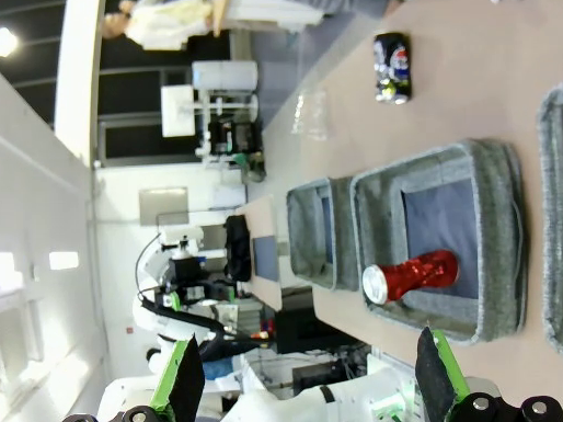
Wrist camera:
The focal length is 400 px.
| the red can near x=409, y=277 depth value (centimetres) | 49 |
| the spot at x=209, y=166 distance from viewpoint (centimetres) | 591 |
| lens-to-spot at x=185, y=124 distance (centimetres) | 504 |
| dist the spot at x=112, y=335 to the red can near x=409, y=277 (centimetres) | 577 |
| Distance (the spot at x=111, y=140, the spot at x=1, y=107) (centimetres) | 317 |
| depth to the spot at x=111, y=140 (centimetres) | 568 |
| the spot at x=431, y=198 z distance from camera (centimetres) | 56 |
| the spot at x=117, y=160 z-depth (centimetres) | 567 |
